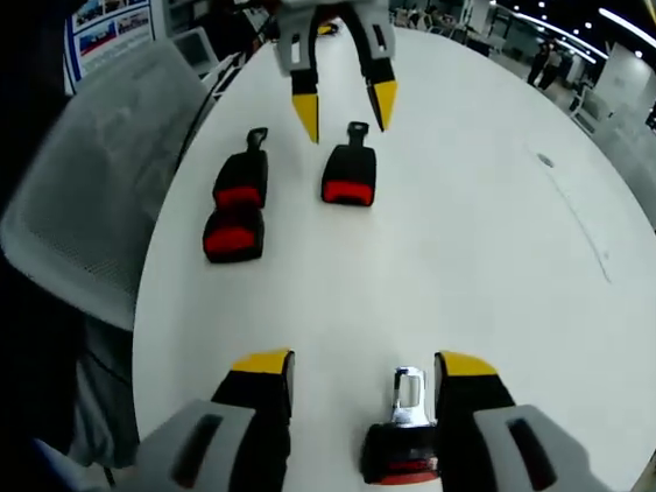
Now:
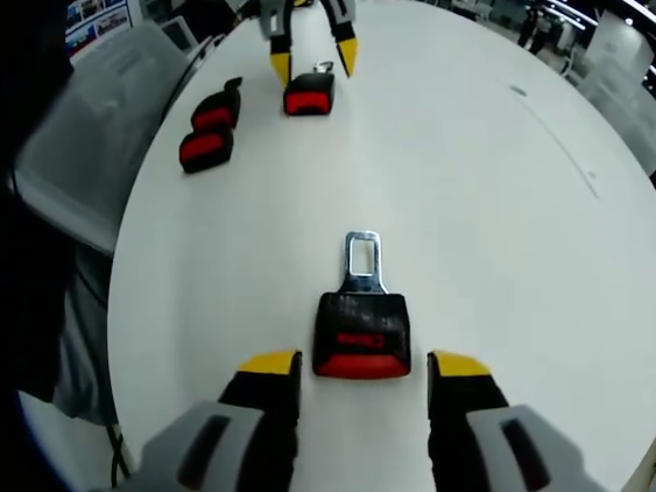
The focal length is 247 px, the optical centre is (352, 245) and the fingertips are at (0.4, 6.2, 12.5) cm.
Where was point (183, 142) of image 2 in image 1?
[207, 229]
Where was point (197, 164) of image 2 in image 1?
[224, 258]
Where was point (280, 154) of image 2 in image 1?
[316, 252]
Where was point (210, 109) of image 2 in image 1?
[235, 182]
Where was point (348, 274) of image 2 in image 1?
[396, 408]
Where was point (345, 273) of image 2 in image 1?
[392, 404]
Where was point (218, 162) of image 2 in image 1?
[248, 258]
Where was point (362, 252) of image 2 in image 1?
[407, 385]
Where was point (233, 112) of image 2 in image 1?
[261, 188]
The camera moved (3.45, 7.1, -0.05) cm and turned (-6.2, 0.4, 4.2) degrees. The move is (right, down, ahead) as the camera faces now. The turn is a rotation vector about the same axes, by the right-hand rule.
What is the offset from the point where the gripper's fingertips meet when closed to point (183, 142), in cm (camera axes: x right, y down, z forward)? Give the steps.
Same point in image 1: (207, 229)
Lens distortion: too large to triangulate
Depth by eye ~ 17.1 cm
Right of the camera ~ -15.4 cm
Down from the camera ~ -9.4 cm
Offset = (right, down, depth) - fingertips = (-15.4, -9.4, 17.1) - (0.4, 6.2, 12.5) = (-15.8, -15.6, 4.6) cm
Is that point where the fingertips would close? no
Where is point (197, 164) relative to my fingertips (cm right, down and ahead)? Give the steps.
Same point in image 1: (224, 258)
Lens distortion: too large to triangulate
Depth by eye ~ 18.2 cm
Right of the camera ~ -14.0 cm
Down from the camera ~ -7.3 cm
Offset = (right, down, depth) - fingertips = (-14.0, -7.3, 18.2) - (0.4, 6.2, 12.5) = (-14.4, -13.5, 5.7) cm
Is that point where the fingertips would close? no
